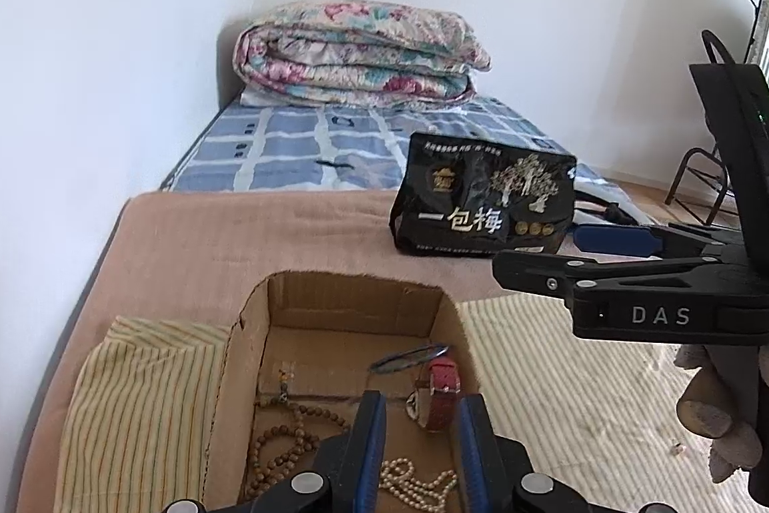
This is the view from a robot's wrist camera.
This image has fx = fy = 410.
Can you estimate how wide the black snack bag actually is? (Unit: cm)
About 14.5 centimetres

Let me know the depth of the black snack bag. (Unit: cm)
About 49.1 centimetres

